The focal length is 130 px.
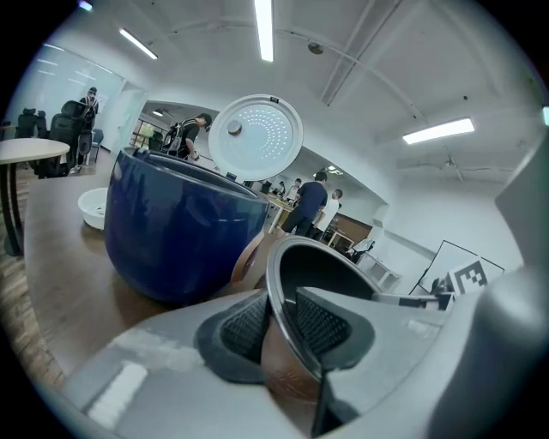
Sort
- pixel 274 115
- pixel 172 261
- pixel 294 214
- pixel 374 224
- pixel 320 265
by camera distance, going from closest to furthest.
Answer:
pixel 172 261
pixel 320 265
pixel 274 115
pixel 294 214
pixel 374 224

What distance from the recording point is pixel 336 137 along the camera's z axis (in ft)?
7.97

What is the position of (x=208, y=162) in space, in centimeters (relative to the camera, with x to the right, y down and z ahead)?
(-153.4, -134.7, 244.9)

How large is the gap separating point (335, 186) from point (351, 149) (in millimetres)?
3083

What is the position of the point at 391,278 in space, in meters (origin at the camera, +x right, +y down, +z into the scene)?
(2.334, 1.127, 2.080)

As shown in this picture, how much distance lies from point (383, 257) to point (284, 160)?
3.46 m

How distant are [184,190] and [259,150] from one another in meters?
0.28

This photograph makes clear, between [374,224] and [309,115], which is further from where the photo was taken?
[374,224]

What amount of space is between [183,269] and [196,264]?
0.059 feet

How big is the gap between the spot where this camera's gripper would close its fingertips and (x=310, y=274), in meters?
0.08

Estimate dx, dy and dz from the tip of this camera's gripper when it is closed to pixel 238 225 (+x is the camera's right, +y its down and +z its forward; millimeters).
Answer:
(-58, -51, 42)

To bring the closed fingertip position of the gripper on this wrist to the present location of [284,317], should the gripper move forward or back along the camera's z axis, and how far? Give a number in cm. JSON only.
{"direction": "back", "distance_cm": 2.5}

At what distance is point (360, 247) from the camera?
9.303ft

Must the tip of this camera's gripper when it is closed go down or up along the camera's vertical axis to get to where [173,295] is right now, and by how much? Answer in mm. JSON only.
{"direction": "down", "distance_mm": 46}

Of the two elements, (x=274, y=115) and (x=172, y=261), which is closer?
(x=172, y=261)

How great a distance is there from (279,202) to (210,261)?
2973 mm

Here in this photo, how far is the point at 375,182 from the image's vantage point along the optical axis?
262.8cm

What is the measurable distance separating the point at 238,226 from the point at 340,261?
155mm

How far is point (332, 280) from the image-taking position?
18.0cm

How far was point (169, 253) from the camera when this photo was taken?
11.5 cm

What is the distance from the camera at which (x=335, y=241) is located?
4367mm

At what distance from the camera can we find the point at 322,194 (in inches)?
82.52

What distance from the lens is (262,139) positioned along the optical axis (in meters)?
0.31

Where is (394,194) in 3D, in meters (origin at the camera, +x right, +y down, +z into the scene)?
(2.955, -0.780, 2.651)

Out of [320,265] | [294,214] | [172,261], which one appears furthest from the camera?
[294,214]

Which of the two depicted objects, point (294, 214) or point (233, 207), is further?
point (294, 214)

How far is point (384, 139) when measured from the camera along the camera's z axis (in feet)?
7.04
